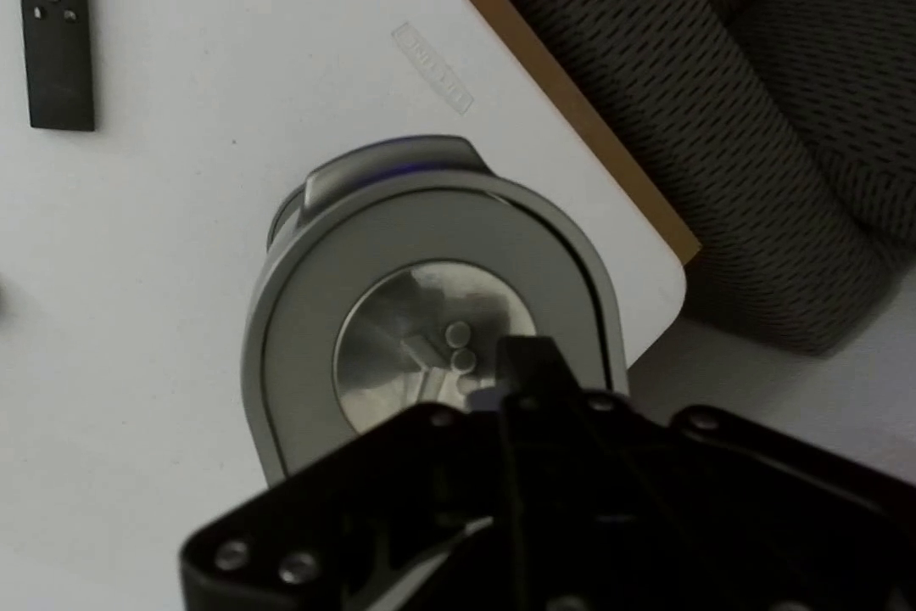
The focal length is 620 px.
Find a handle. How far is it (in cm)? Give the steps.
Position in the image: (347, 172)
Edges: (304, 192), (473, 147)
Span in the image = sqrt((473 - 304)^2 + (192 - 147)^2) = 175 px
Actual span ≈ 5.0 cm
Distance = focal length * actual span / span in the image = 620 * 5.0 / 175 = 17.7 cm
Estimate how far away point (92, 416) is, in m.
0.480
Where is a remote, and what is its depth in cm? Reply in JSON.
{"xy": [57, 113], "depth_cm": 41.0}
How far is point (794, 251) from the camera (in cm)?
63.0
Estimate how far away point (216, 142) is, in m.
0.448
